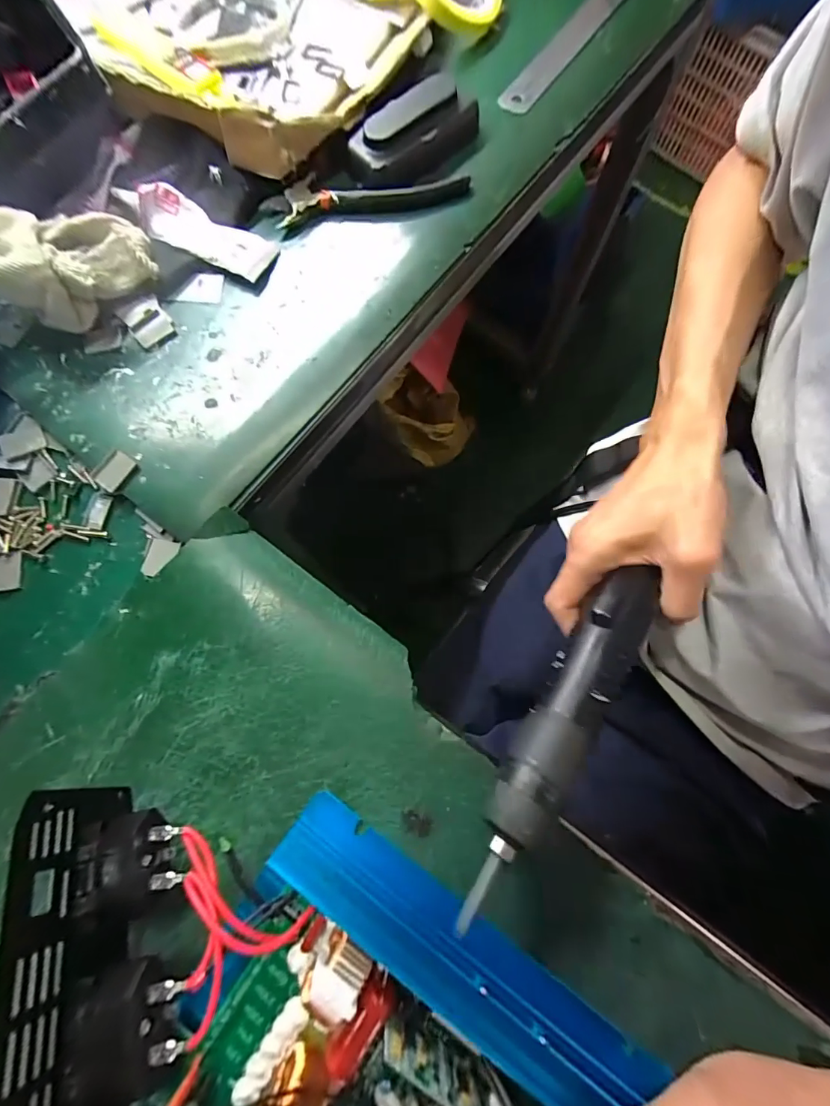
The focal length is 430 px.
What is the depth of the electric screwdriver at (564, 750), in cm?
22.8
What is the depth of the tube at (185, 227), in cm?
30.3
